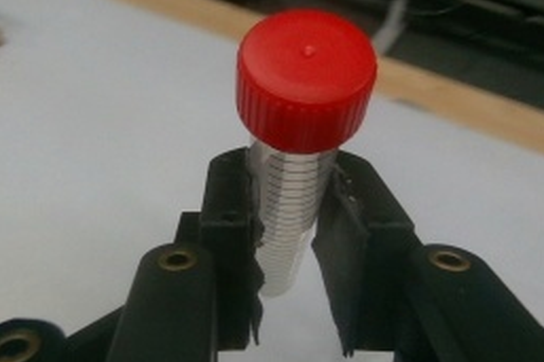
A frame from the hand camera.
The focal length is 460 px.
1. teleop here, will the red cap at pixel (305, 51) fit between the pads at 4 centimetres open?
Yes.
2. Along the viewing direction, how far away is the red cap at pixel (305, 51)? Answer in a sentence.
The distance from the camera to the red cap at pixel (305, 51) is 0.059 metres.
